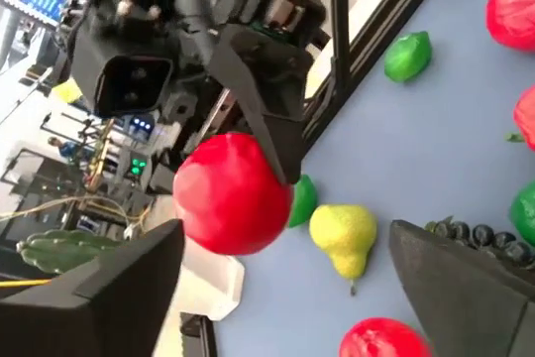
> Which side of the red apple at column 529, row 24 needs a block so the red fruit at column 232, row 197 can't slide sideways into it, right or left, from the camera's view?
left
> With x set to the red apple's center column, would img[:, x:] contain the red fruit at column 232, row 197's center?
no
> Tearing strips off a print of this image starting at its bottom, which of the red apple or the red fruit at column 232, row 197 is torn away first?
the red fruit
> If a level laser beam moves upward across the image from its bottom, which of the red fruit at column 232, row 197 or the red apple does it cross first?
the red fruit
